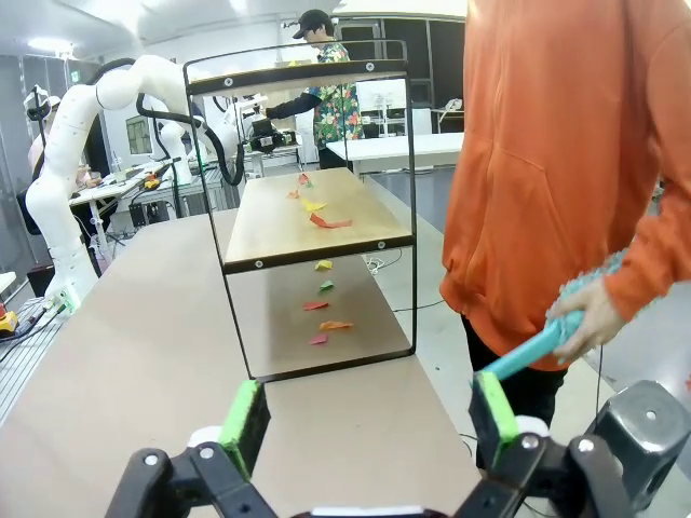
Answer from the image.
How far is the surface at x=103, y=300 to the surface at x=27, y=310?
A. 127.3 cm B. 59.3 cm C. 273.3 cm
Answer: B.
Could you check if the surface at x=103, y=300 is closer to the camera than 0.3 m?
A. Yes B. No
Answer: B.
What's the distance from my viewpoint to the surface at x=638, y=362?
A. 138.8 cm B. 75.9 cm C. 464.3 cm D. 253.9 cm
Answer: A.
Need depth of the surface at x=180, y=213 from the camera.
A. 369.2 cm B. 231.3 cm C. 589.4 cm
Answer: B.
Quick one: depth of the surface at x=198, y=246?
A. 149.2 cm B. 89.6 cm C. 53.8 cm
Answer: B.
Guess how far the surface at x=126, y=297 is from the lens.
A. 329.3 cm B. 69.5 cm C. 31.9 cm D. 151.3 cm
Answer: B.
